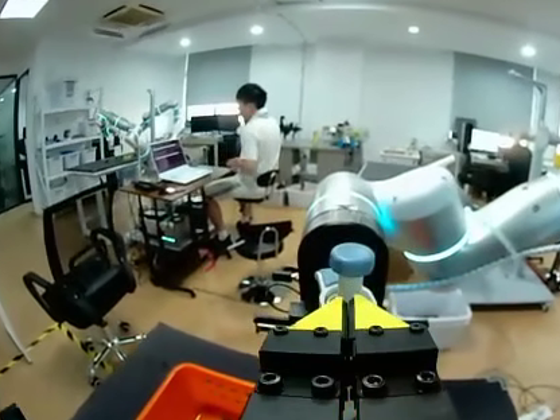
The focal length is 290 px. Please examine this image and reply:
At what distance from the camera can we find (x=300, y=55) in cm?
457.8

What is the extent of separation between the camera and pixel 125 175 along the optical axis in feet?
11.157

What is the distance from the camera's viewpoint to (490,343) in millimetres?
1206

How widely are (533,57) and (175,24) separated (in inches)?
221.67

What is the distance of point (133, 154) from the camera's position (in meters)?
3.009

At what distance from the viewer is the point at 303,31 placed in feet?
12.734

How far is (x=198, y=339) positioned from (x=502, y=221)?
560mm

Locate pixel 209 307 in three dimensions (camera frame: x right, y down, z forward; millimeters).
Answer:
(-493, 642, 1798)

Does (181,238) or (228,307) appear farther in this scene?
(181,238)

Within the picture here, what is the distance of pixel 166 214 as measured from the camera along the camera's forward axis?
2402 mm

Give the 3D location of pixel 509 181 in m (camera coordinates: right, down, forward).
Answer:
(3.349, -0.399, 3.215)

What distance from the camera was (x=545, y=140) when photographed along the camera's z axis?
1.166 m

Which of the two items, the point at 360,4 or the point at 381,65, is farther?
the point at 381,65

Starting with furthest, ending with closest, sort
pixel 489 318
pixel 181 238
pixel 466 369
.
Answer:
pixel 181 238 → pixel 489 318 → pixel 466 369

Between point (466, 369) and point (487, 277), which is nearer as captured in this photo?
point (466, 369)

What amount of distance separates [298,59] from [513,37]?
3586 mm

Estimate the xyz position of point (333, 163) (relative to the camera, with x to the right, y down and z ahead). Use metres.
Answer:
(0.654, -0.577, 3.474)

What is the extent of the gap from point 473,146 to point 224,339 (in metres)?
4.555

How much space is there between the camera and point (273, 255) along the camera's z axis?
1.745 meters

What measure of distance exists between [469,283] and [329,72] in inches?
159.31

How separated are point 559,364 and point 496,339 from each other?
1.561 feet

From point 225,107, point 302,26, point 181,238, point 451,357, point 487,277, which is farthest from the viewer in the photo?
point 225,107

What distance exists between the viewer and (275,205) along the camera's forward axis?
3634 millimetres
